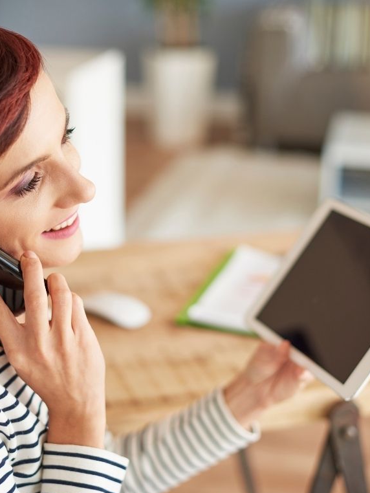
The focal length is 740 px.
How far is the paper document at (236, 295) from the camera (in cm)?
119.8
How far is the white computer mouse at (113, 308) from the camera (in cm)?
112.0
